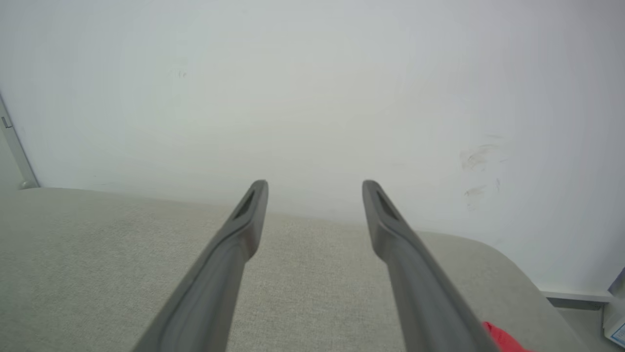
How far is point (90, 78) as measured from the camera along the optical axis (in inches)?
24.47

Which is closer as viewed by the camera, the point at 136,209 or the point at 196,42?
the point at 136,209

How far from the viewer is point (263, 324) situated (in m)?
0.264

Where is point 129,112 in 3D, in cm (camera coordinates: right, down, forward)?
(-50.0, -16.7, 64.3)

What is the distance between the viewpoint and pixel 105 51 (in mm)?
588

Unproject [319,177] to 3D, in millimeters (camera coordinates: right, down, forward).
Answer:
(23, 10, 642)

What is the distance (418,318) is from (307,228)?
39.5cm

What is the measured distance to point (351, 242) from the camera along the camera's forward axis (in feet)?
1.368

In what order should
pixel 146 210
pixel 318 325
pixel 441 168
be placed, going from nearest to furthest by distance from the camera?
1. pixel 318 325
2. pixel 146 210
3. pixel 441 168

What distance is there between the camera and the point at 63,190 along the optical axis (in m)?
0.532

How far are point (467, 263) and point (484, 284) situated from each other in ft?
0.146

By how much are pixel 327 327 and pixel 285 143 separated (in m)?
0.441

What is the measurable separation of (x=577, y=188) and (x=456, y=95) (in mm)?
415

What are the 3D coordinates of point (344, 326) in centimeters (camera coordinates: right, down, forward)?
(3.8, 17.6, 27.1)

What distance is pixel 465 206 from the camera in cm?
62.6

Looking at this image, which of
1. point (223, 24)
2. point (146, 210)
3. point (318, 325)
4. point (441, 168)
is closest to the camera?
point (318, 325)

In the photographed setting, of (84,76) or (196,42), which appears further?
(84,76)

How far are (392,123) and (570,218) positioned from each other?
0.559m

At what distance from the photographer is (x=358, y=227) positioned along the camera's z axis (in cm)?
47.3

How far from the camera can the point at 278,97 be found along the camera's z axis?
22.79 inches

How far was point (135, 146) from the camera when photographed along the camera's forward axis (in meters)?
0.680

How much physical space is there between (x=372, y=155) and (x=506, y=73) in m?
0.333
